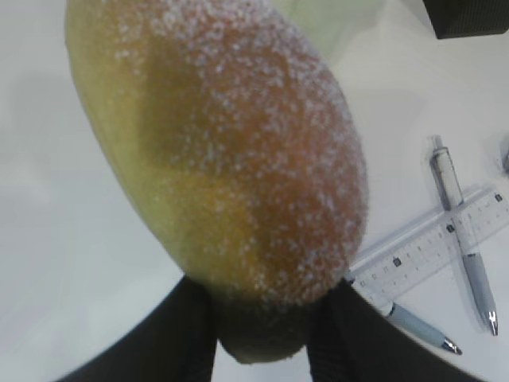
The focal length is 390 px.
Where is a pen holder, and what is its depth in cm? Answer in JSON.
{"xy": [455, 17], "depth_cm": 33.8}
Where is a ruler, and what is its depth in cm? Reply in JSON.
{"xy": [396, 264], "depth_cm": 27.8}
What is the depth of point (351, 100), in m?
0.327
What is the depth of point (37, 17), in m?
0.316
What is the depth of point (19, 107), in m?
0.291
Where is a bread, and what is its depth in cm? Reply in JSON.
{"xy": [216, 109], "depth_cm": 7.2}
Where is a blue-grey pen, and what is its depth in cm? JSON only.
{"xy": [449, 190], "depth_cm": 30.4}
